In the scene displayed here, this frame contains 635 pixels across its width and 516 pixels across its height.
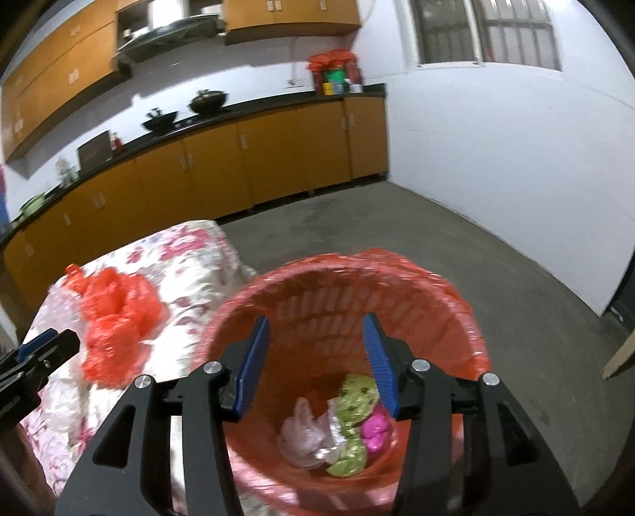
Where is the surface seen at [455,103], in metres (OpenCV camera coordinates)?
(0.801, -0.904, 1.047)

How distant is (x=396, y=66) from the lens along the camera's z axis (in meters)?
1.311

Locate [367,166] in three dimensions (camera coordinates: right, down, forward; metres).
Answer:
(0.403, -0.742, 1.863)

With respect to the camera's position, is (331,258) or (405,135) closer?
(331,258)

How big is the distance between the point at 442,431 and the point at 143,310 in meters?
0.298

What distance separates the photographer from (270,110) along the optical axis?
140.2 cm

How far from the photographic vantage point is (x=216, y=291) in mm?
344

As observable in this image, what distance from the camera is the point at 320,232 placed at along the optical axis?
142.4 cm

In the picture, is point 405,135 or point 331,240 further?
point 405,135

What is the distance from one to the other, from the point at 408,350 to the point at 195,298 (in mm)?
283

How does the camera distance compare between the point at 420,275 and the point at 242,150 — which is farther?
the point at 242,150

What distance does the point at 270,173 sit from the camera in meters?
1.633

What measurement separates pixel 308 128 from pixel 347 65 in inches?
32.36

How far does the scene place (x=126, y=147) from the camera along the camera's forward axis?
1476 millimetres

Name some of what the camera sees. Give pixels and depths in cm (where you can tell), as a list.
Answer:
- green paw-print bag (353, 401): 36.1 cm
- pink wad (377, 431): 30.8 cm
- clear plastic bag (306, 433)
- basket (457, 310): 22.2 cm

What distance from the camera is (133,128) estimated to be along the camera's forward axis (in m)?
1.432

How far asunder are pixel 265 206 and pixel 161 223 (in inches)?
31.73

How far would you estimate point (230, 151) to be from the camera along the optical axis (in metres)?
1.450
